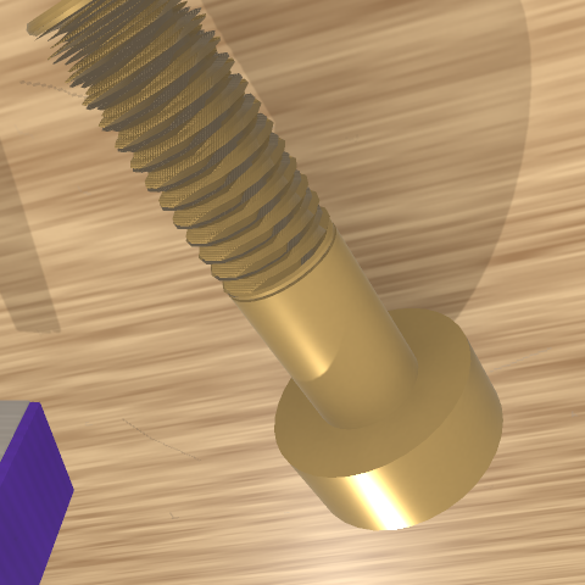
With respect to the gripper tips, the lateral displacement of the bolt is 0.015 meters left.
Along the tool axis, the spot at (475, 180) sits beyond the tool tip by 0.012 meters.
From where the picture was taken, the spot at (245, 432) is about 0.122 meters away.
To be level with the spot at (439, 93), the gripper must still advance 0.012 meters.
In this image, the spot at (245, 432) sits on the gripper's left.
